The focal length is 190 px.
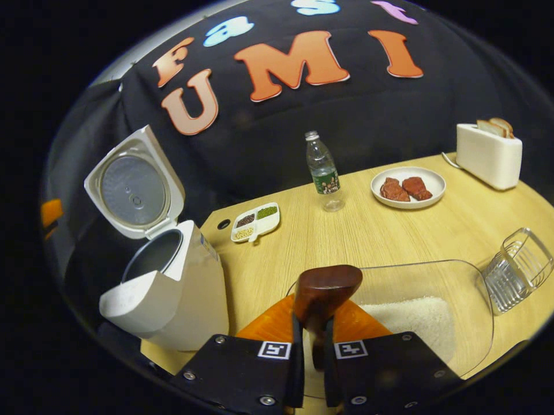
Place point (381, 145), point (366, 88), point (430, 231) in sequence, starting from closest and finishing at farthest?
point (430, 231) → point (366, 88) → point (381, 145)

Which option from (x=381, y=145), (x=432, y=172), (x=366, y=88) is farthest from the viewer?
(x=381, y=145)

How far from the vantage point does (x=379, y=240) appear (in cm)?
31.9

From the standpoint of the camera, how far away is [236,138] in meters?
0.682

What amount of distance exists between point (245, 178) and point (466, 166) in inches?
32.64

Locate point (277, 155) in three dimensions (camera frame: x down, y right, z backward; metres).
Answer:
(-0.229, -0.002, -0.698)

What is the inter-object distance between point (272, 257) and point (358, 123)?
1.870 ft

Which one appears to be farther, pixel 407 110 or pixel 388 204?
pixel 407 110

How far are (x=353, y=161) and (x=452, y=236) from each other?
1.626ft

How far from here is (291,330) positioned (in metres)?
0.083

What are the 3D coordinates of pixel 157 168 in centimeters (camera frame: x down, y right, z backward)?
(-8.9, -24.9, -31.7)

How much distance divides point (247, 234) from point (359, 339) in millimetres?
476

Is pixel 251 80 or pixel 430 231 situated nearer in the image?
pixel 430 231

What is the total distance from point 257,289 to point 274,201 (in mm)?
402

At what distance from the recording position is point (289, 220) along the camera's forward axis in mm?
524

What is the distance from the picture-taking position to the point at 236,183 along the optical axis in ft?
2.651

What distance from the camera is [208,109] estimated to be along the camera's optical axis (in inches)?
24.58

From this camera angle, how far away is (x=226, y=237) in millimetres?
594

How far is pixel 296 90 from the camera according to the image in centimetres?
52.8

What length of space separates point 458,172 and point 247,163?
778 millimetres

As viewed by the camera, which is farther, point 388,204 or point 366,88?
point 366,88

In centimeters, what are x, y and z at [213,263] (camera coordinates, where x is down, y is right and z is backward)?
(12.9, -13.7, -36.1)

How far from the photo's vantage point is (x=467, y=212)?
0.782 feet
